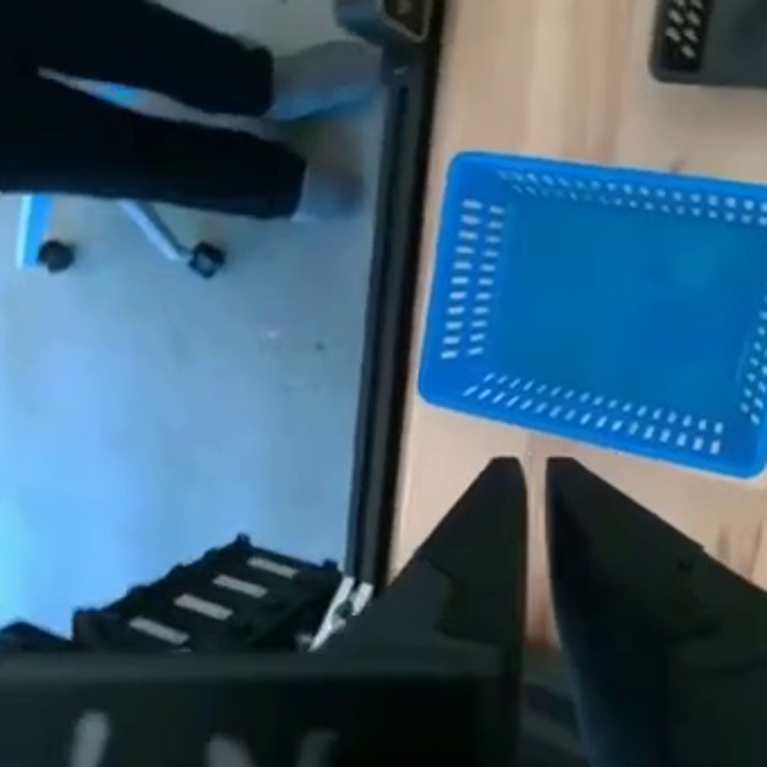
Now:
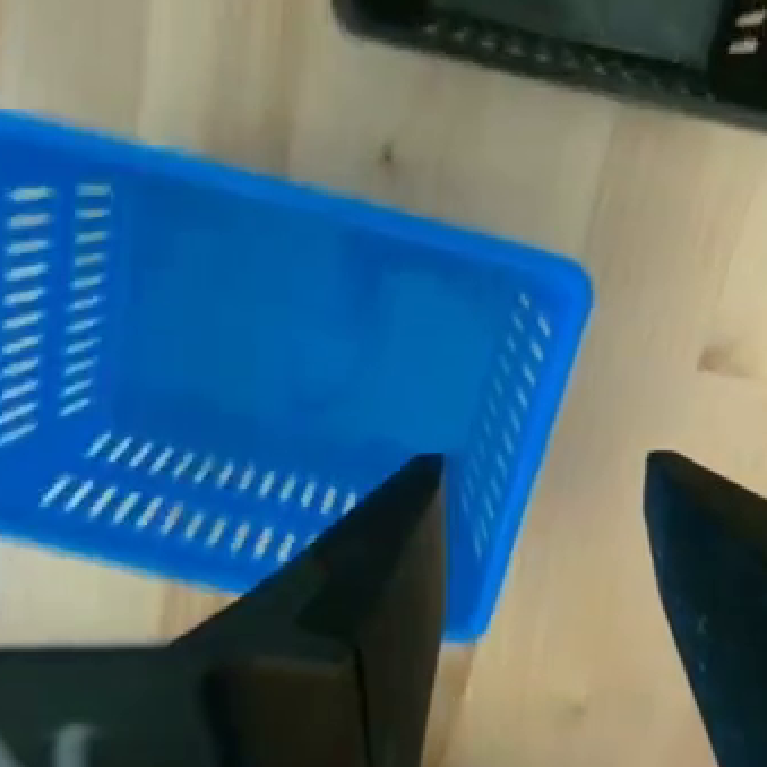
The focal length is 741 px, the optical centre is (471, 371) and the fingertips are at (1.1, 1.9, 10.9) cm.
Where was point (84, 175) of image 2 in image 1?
[502, 188]
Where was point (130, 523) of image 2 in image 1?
[516, 407]
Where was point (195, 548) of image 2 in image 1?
[558, 419]
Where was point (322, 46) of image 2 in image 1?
[635, 94]
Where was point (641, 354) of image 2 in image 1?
out of view
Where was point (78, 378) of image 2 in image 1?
[479, 331]
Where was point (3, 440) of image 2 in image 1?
[444, 354]
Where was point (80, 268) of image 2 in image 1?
[487, 257]
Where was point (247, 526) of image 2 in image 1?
[589, 415]
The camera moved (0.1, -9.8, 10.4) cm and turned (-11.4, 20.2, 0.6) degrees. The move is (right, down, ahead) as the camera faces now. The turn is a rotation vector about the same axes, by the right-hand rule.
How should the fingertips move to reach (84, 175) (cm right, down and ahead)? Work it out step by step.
Match in image 1: (502, 188)
Lens distortion: small
Corrected for the turn = (502, 188) rotated by (11.4, -20.2, -0.6) degrees = (221, 6)
Disparity in y = 6 - 175 = -169 px
Pixels from centre = 6 - 371 = -365 px
Depth = (focal length * move down - pixels from centre * move ahead) / disparity = (741 * (-9.8) - (-365) * 10.4) / (-169) = (-7261.8 - (-3796)) / (-169) = -3465.8 / (-169) = 20.5 cm
Right of the camera = (x - centre x) * depth / focal length = (84 - 471) * 20.5 / 741 = -10.7 cm
Down from the camera = (y - centre y) * depth / focal length = (175 - 371) * 20.5 / 741 = -5.4 cm
Offset = (right, down, depth) - fingertips = (-10.7, -5.4, 20.5) - (1.1, 1.9, 10.9) = (-11.8, -7.3, 9.6) cm
If I closed now, would that point be between the fingertips? no
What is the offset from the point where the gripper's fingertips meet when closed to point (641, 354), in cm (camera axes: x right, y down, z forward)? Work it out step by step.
Match in image 1: out of view, so can't triangulate
Estimated depth ~ 24.4 cm
Right of the camera = (x - centre x) * depth / focal length = (641 - 471) * 24.4 / 741 = 5.6 cm
Down from the camera = (y - centre y) * depth / focal length = (354 - 371) * 24.4 / 741 = -0.6 cm
Offset = (right, down, depth) - fingertips = (5.6, -0.6, 24.4) - (1.1, 1.9, 10.9) = (4.5, -2.5, 13.5) cm
If I closed now, would that point be between the fingertips? no
